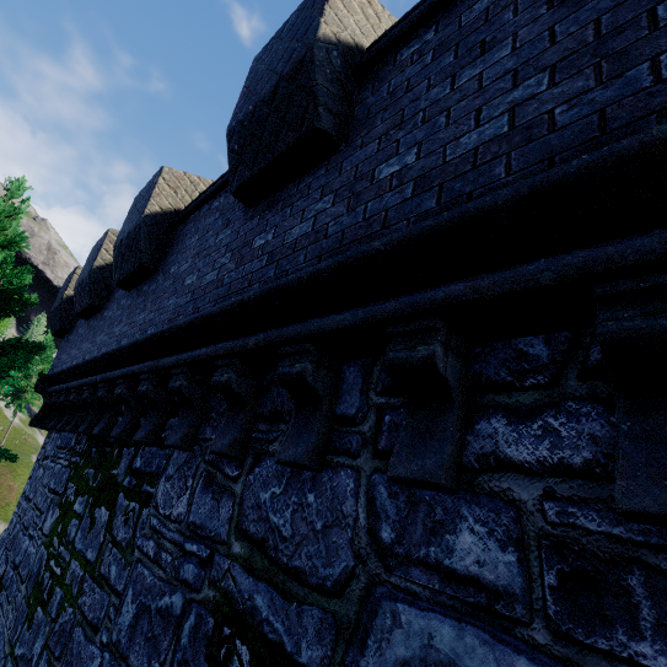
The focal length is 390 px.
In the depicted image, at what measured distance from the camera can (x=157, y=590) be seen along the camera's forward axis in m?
3.48

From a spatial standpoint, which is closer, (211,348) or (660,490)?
(660,490)

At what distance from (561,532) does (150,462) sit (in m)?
4.50

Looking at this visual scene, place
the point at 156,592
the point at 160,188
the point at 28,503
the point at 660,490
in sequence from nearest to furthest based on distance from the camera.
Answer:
the point at 660,490 < the point at 156,592 < the point at 160,188 < the point at 28,503

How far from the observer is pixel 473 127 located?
233 centimetres

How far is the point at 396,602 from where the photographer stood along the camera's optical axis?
6.51 feet

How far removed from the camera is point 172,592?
331 centimetres

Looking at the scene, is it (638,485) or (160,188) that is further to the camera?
(160,188)

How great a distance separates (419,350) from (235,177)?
297 centimetres

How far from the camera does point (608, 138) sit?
1.72m

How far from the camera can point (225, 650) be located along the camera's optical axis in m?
2.62

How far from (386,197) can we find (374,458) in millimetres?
1684

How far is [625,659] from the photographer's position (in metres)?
1.38

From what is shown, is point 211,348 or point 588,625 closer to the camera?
point 588,625

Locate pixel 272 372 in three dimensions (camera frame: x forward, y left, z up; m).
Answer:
(3.63, 0.58, -0.38)

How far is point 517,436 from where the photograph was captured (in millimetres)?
1940

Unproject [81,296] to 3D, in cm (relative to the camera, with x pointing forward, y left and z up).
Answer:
(844, 559, 80)

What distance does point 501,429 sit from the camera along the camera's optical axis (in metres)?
2.01

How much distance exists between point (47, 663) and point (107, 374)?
381cm

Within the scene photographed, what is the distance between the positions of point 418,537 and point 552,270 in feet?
4.77

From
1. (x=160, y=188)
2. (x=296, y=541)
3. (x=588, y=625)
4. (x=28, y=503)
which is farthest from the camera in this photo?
(x=28, y=503)

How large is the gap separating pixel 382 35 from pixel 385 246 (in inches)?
101

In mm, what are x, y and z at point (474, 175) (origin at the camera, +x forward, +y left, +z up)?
(2160, -734, 824)
